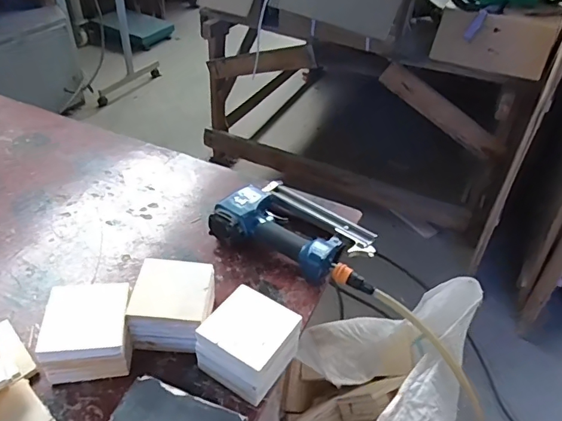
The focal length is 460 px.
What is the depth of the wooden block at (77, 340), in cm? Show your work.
Edge pixels: (83, 284), (83, 381)
Physical size ~ 11.8 cm
Size in pixels = 381 - 284 = 97 px
Distance from the camera = focal length * physical size / size in pixels = 460 * 11.8 / 97 = 56.0 cm
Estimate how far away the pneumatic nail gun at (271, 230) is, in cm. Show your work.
Edge pixels: (230, 194), (370, 257)
Physical size ~ 24.5 cm
Size in pixels = sqrt((370 - 230)**2 + (257 - 194)**2) = 154 px
Distance from the camera = focal length * physical size / size in pixels = 460 * 24.5 / 154 = 73.2 cm
